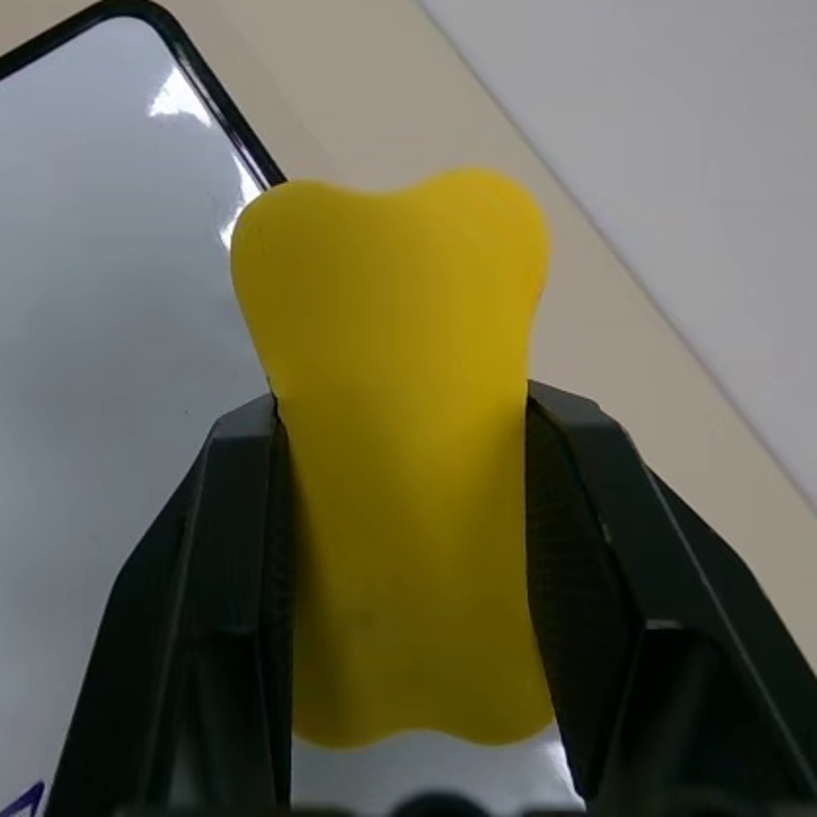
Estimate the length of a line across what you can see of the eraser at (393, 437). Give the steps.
Real size ~ 6.2 cm
Edges: (388, 192), (401, 731)
Size in pixels = sqrt((401 - 388)**2 + (731 - 192)**2) = 539 px
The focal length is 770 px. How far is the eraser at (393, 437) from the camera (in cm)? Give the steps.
Distance = focal length * real size / size in pixels = 770 * 6.2 / 539 = 8.9 cm
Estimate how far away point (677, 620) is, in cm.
6.1
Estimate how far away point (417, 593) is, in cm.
8.4
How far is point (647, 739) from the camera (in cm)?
6.6
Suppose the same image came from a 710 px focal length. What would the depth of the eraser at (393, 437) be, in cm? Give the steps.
Distance = focal length * real size / size in pixels = 710 * 6.2 / 539 = 8.2 cm
